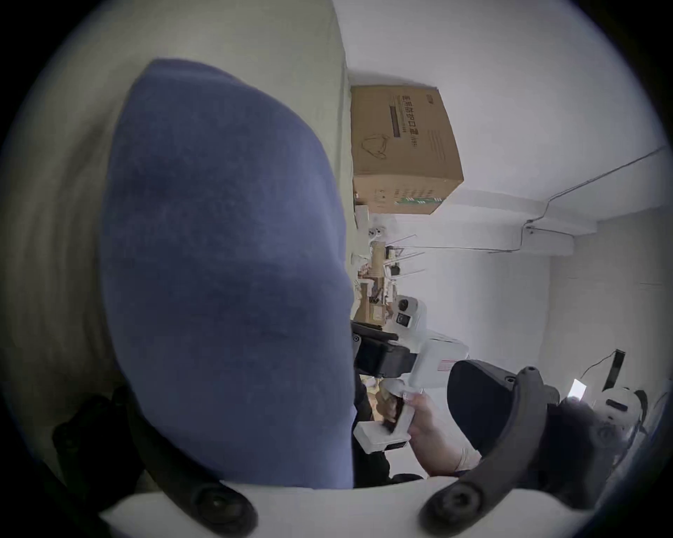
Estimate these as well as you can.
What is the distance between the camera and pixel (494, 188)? about 169.3cm
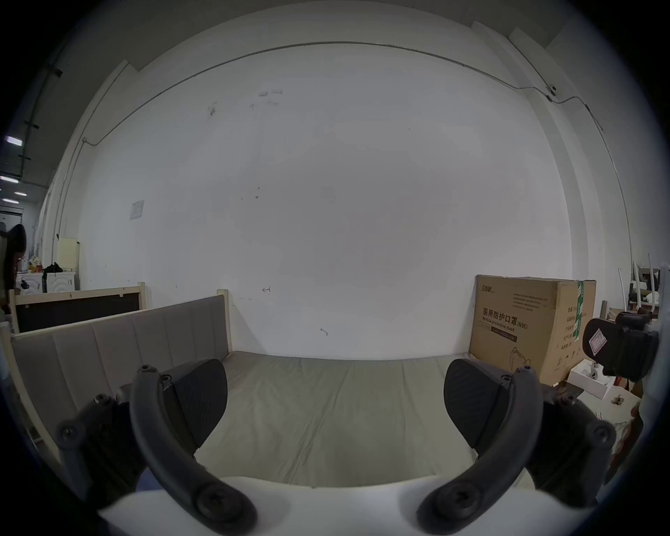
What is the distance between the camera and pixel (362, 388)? about 75.7cm
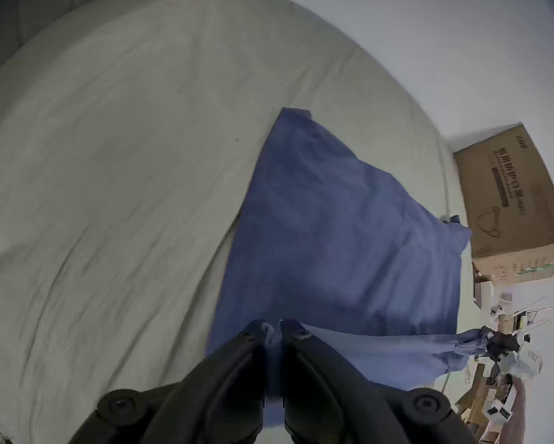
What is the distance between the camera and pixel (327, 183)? about 24.6cm
